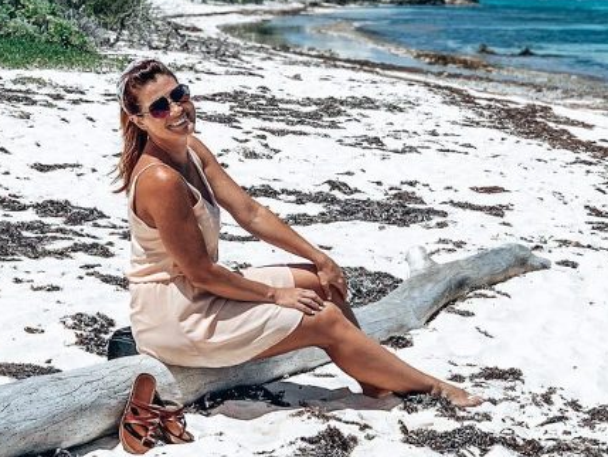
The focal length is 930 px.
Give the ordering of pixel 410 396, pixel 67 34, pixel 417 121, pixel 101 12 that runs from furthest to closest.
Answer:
pixel 101 12 → pixel 67 34 → pixel 417 121 → pixel 410 396

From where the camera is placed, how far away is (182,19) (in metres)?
45.4

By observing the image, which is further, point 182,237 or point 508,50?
point 508,50

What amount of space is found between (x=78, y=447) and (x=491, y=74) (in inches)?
1021

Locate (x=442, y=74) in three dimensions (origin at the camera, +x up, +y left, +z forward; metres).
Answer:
(4.47, -4.03, 26.91)

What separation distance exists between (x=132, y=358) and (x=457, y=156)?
800 centimetres

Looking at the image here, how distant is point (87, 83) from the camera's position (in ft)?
47.3

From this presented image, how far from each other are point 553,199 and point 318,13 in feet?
221

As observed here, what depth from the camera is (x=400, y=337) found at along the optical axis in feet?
19.3

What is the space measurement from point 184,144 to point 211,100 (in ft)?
33.1

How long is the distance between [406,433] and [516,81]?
23.5 metres

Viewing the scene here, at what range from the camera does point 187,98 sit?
429 cm

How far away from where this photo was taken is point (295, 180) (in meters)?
10.1

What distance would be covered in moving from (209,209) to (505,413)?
1871 millimetres

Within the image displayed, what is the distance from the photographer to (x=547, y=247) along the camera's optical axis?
26.7 feet

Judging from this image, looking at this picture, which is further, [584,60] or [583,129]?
[584,60]

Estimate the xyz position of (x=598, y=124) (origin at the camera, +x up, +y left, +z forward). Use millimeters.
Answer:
(1866, -5270, 16650)

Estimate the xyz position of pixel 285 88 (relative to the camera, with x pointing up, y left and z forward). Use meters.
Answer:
(2.51, 0.33, 16.64)

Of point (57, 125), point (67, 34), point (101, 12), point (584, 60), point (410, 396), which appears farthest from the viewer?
point (584, 60)

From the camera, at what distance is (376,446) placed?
4416mm

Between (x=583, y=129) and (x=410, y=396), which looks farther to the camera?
(x=583, y=129)

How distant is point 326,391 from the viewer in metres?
5.09

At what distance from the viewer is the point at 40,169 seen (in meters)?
9.43
